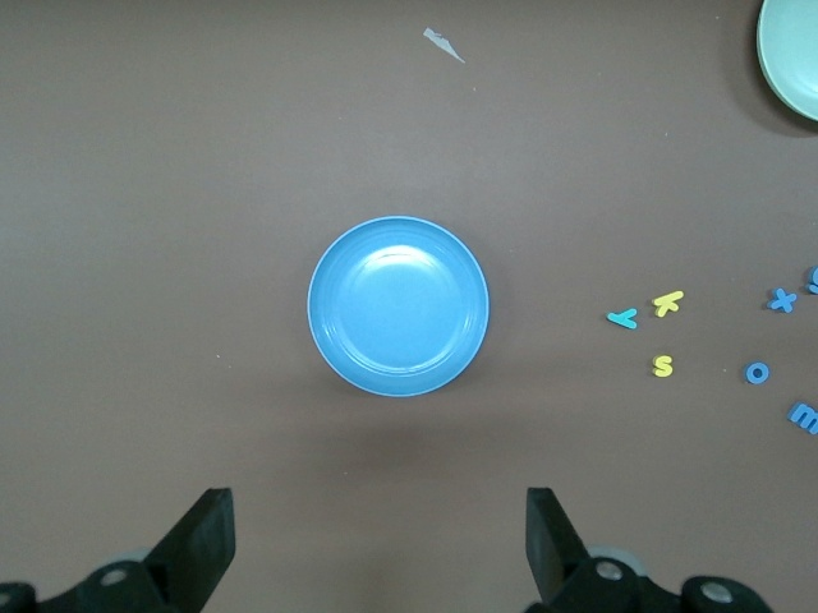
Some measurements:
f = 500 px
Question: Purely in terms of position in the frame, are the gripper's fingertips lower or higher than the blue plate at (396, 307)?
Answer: lower

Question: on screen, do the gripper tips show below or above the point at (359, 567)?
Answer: above

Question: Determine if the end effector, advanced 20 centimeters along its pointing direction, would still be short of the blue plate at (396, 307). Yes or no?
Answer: yes

